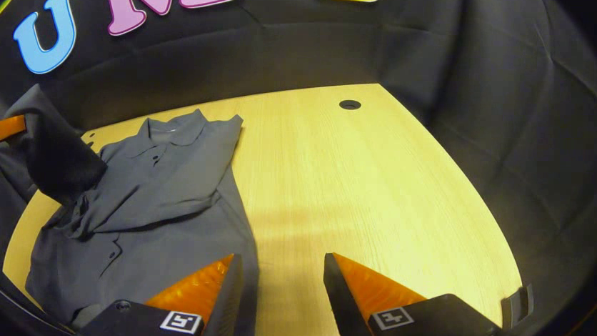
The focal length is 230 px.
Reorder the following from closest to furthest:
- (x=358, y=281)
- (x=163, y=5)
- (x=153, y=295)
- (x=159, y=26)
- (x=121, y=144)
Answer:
(x=358, y=281) → (x=153, y=295) → (x=163, y=5) → (x=159, y=26) → (x=121, y=144)

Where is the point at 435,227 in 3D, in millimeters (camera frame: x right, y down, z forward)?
(191, 93, 265)

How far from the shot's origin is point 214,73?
53.5 cm

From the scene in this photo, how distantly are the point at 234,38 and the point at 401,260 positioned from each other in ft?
1.95

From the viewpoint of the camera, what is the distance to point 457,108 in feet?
1.81

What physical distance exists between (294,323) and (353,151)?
1.069 ft

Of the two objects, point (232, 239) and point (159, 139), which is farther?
point (159, 139)

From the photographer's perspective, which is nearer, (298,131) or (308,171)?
(308,171)

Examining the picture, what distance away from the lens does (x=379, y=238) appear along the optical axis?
0.27 metres

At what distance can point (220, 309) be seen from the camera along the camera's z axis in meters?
0.08

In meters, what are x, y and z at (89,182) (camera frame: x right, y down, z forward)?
(-0.473, 0.044, 0.359)

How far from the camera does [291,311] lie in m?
0.20

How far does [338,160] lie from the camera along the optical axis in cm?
39.0

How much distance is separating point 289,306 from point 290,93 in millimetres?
587

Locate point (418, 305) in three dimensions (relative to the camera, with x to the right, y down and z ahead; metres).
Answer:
(0.052, 0.064, 0.069)

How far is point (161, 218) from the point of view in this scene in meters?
0.27

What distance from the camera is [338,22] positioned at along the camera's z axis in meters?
0.45

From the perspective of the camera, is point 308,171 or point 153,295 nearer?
point 153,295

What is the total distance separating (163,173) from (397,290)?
0.43 m

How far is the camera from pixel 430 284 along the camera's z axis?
7.99 inches

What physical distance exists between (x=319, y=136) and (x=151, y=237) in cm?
36.3

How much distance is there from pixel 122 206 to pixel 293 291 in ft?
1.08

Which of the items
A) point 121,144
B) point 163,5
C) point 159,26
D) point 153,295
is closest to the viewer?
point 153,295
